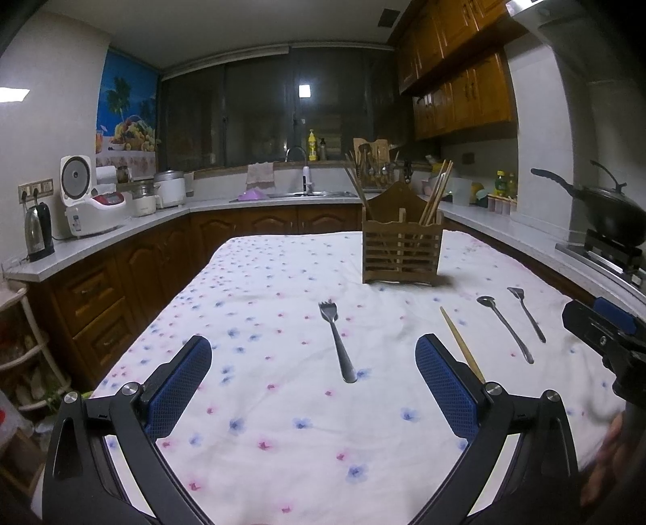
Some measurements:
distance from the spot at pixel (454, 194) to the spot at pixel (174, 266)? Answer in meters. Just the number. 1.67
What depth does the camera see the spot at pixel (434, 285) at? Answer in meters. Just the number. 0.42
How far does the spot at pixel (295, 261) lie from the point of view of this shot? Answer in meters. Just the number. 0.56
